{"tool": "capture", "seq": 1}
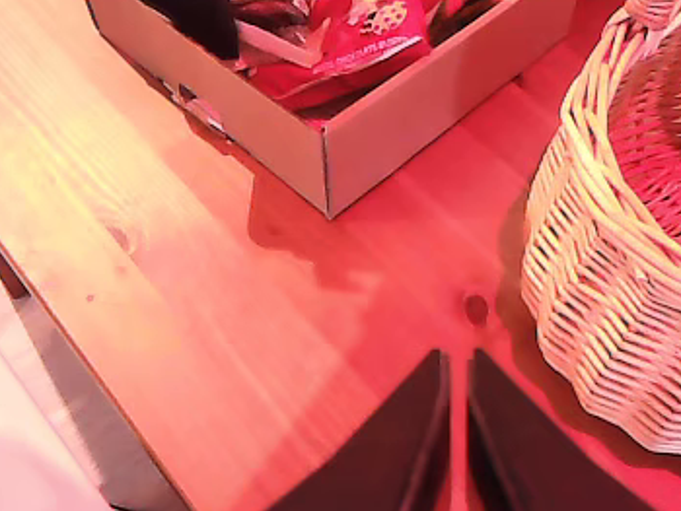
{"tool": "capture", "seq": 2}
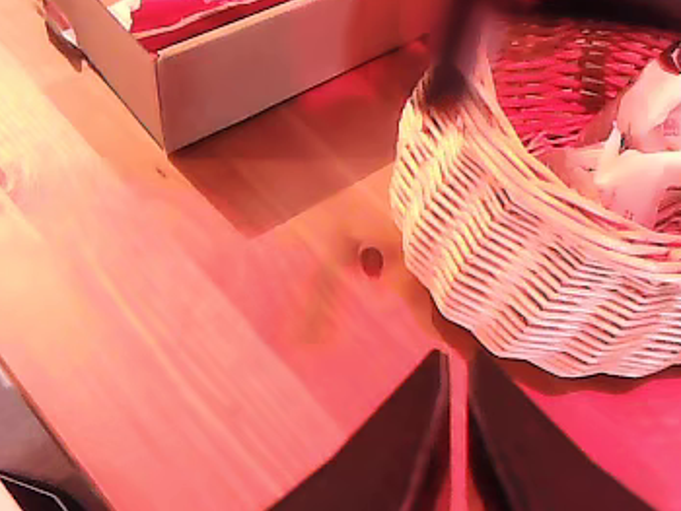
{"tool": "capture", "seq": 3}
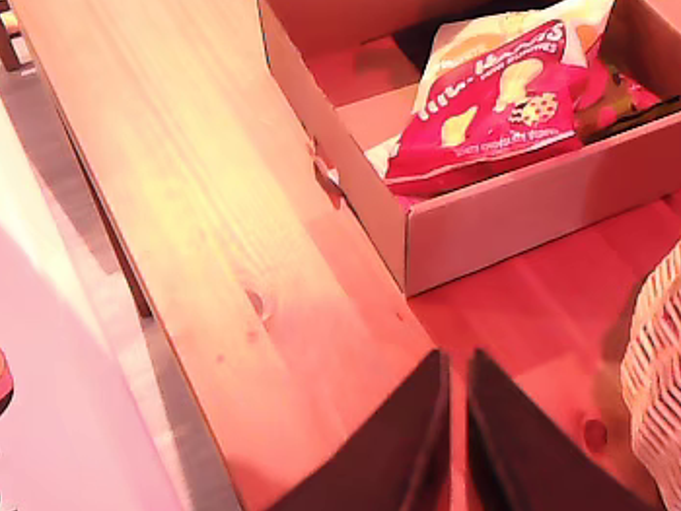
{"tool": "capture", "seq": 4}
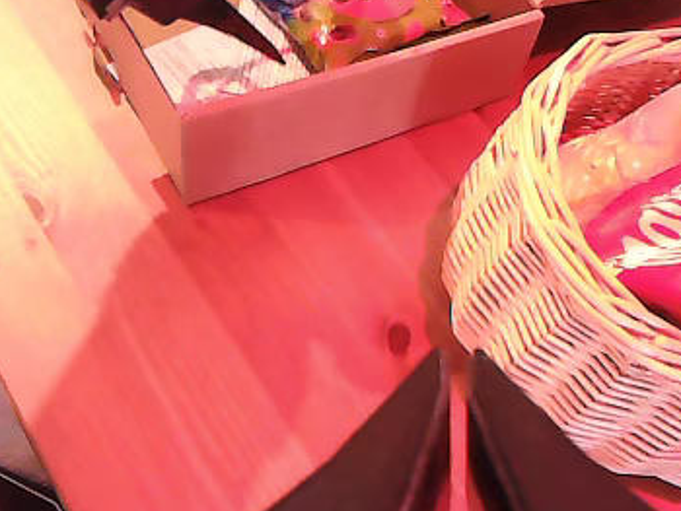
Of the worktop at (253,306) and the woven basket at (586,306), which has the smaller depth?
woven basket

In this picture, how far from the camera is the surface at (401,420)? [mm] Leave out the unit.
107

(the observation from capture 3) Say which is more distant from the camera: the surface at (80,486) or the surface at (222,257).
surface at (222,257)

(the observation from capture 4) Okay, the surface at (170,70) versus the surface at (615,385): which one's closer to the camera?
surface at (615,385)

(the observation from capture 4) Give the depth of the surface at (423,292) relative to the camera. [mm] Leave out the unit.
427

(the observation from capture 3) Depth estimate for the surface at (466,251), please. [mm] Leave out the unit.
436

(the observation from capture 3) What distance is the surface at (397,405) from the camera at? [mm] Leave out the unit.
111

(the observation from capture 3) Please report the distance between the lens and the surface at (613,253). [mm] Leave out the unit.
462

